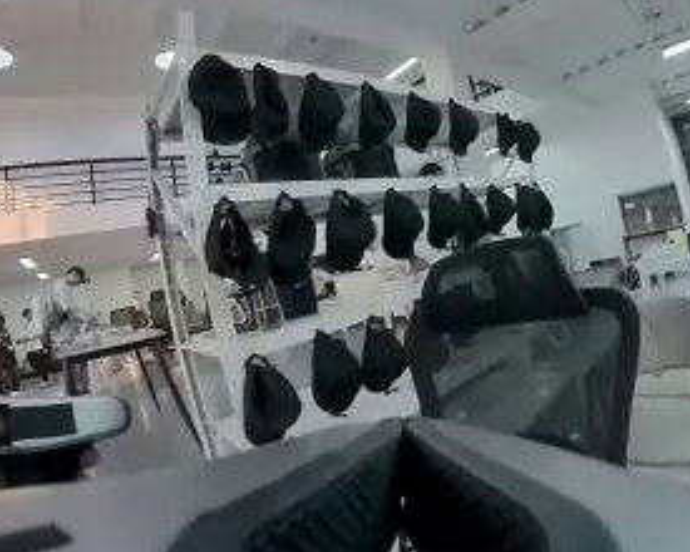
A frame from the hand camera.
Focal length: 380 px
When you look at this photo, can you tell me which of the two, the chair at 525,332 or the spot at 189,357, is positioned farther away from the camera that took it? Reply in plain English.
Ranking the chair at 525,332 and the spot at 189,357 by depth, the farther comes out as the spot at 189,357.
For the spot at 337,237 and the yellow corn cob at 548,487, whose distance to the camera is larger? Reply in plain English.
I can't find the yellow corn cob in this picture.
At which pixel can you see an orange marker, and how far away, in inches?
I can't spot any orange marker.
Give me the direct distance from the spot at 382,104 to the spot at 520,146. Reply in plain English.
A straight line from the spot at 382,104 to the spot at 520,146 would be 45.4 inches long.
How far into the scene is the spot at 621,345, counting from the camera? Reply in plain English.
The camera is separated from the spot at 621,345 by 23.6 inches.
